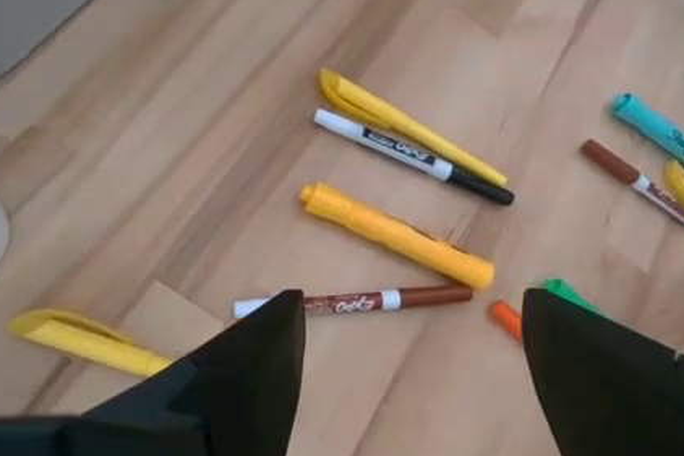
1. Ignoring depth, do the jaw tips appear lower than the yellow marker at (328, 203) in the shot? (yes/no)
Yes.
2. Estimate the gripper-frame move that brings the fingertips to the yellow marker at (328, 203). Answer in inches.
1.3 in left, 1.3 in down, 7.1 in forward.
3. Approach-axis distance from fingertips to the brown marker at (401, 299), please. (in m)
0.167 m.
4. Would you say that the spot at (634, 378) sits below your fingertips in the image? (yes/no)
Yes.
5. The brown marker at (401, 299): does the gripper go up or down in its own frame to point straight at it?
Down.
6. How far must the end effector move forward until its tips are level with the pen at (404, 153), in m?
0.219 m.
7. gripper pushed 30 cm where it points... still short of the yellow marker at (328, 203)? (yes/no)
No.
